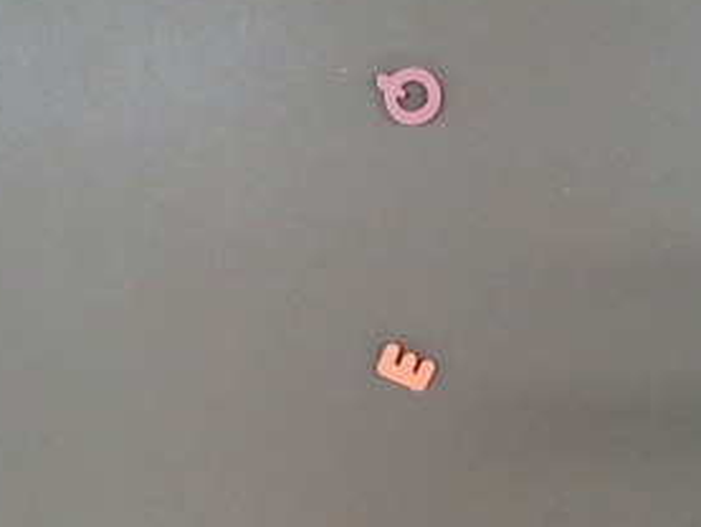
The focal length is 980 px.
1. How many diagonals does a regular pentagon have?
A regular pentagon has five diagonals.
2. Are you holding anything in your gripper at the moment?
No gripper is visible in the view, and nothing appears to be held.
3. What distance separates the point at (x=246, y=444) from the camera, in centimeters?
60.7cm
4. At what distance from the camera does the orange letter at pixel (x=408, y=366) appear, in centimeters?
58.8cm
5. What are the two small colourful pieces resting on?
A plain grey surface
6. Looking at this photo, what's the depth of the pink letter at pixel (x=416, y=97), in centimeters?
57.3cm
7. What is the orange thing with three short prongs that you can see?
It is a letter E.
